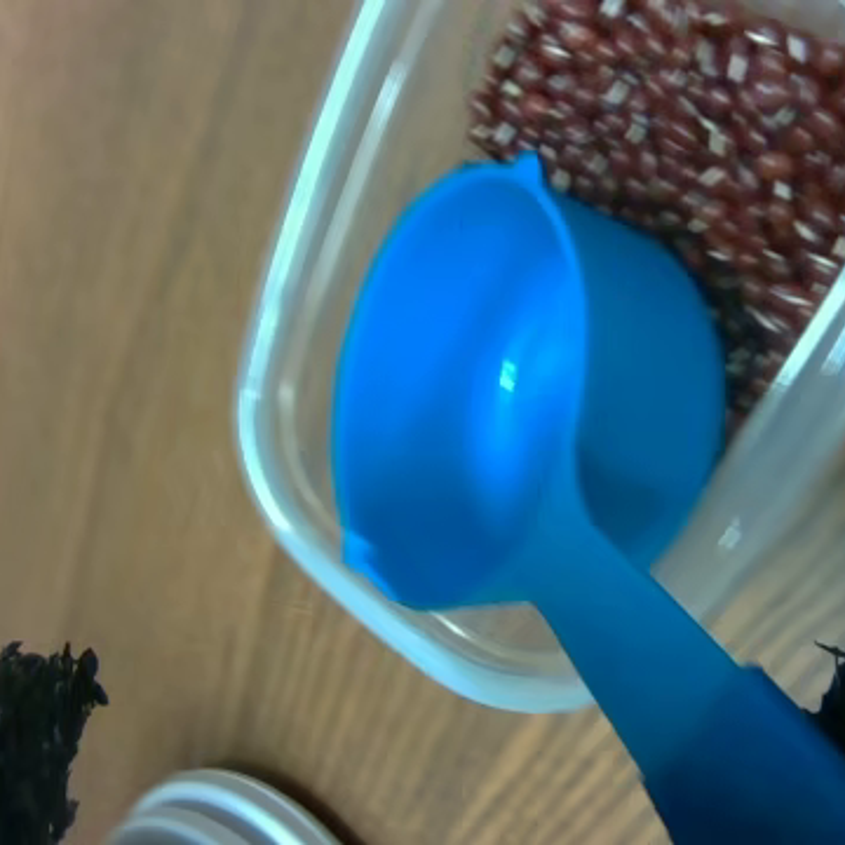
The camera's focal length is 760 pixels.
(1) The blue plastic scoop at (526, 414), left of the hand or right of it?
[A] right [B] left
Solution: [A] right
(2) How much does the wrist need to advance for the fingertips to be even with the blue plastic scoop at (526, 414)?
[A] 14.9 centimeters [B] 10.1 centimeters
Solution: [B] 10.1 centimeters
